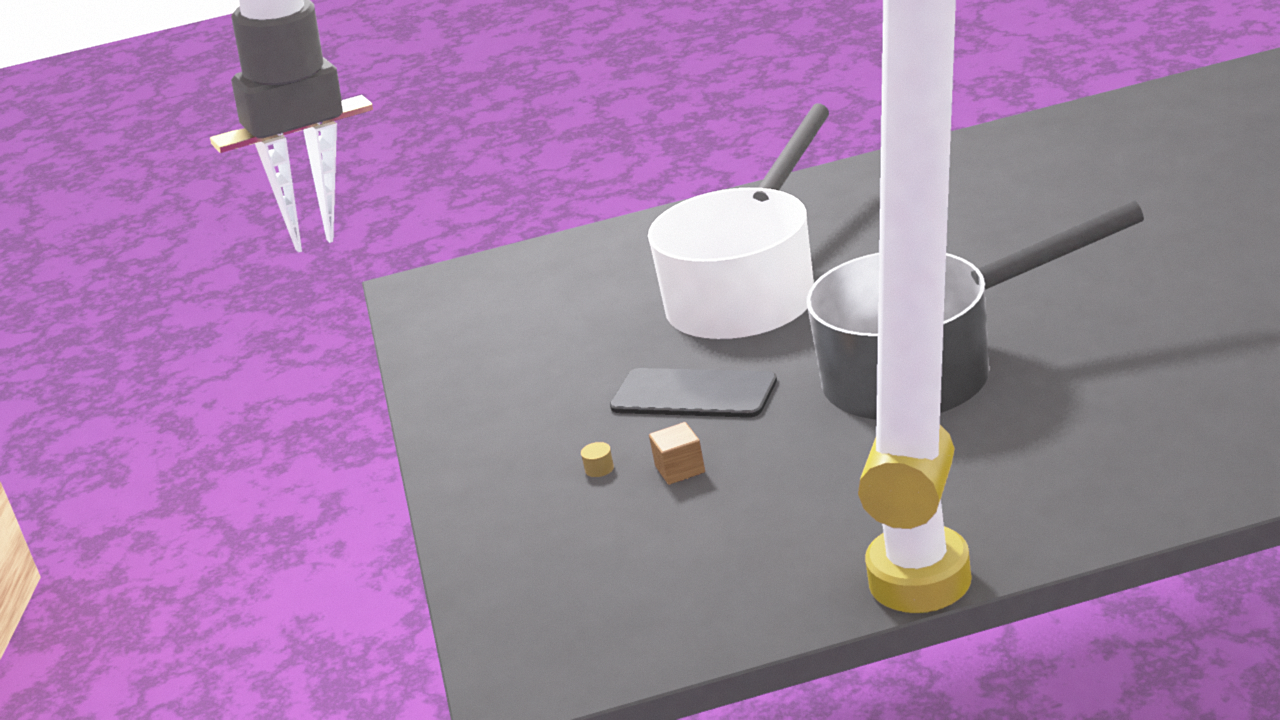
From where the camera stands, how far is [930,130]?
4.104 feet

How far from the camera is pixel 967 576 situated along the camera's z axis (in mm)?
1460

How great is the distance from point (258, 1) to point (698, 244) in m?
0.76

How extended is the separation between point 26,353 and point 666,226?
2.47 m

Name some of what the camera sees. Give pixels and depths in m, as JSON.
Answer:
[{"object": "pot", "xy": [732, 231], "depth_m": 2.018}, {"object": "phone", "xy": [694, 392], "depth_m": 1.802}]

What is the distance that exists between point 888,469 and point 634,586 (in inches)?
10.88

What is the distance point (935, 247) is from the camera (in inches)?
51.33

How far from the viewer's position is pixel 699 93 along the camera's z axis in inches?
183.35

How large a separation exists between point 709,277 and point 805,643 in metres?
0.53

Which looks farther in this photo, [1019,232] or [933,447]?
[1019,232]

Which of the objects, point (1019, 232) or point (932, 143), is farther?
point (1019, 232)

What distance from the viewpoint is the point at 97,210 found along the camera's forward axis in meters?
4.68

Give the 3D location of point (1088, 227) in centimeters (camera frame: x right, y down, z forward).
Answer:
(43.2, -12.8, 173.4)

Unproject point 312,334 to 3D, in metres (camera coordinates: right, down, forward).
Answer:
(-0.700, -0.054, 3.841)

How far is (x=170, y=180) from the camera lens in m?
4.78

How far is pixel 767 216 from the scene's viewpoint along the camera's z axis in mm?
1996

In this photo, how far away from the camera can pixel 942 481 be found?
1.41 m

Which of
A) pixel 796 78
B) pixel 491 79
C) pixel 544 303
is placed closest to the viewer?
pixel 544 303
